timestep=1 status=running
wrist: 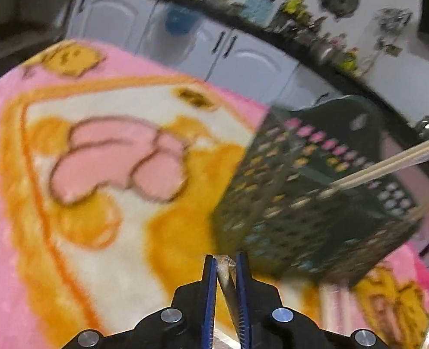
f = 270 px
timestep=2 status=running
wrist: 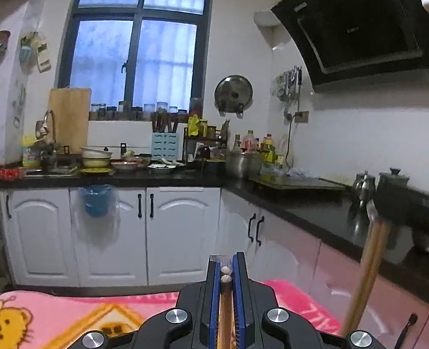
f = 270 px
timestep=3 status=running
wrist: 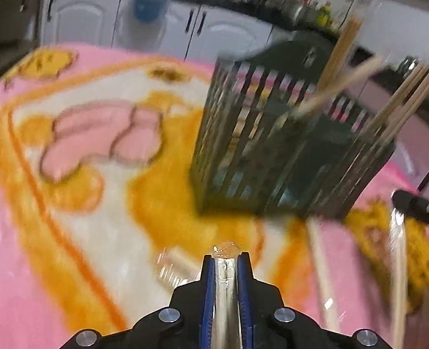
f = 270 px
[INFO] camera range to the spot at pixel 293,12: 126.4 cm
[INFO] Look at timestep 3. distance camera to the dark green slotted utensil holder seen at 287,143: 19.7 cm
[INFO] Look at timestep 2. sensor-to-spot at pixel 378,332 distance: 44.4 cm
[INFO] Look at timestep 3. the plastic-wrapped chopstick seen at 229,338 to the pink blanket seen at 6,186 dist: 22.1 cm
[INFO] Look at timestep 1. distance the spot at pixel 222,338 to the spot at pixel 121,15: 141.9 cm
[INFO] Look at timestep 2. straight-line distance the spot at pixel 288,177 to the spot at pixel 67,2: 204.9 cm
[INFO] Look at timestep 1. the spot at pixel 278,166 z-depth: 16.3 cm
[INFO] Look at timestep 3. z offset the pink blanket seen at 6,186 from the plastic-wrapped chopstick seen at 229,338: 8.6 cm
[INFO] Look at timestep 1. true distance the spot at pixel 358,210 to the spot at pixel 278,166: 7.8 cm
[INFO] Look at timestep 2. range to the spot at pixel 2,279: 103.4 cm
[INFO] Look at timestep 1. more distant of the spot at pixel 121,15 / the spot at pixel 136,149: the spot at pixel 121,15
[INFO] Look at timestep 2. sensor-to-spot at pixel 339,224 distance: 70.1 cm
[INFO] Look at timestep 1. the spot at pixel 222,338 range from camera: 15.3 cm
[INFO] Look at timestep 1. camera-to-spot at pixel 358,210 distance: 18.0 cm
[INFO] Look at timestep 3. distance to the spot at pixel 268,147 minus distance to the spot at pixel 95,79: -19.9 cm
